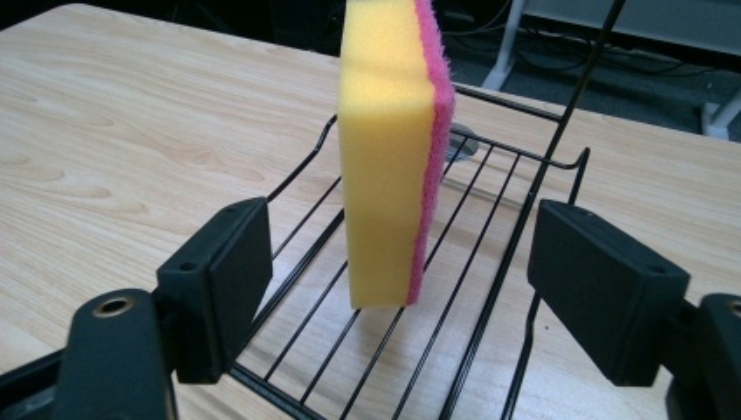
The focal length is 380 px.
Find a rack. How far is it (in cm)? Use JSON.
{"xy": [402, 350], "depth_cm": 19.7}
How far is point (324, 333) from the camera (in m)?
0.203
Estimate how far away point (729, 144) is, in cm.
29.4
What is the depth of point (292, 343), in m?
0.200
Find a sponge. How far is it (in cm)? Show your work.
Location: (397, 91)
Edge pixels: (341, 154), (443, 154)
Span in pixels = 443 − 341 = 102 px
Physical span ≈ 2.8 cm
Depth = focal length × physical span ÷ span in pixels = 380 × 2.8 ÷ 102 = 10.4 cm
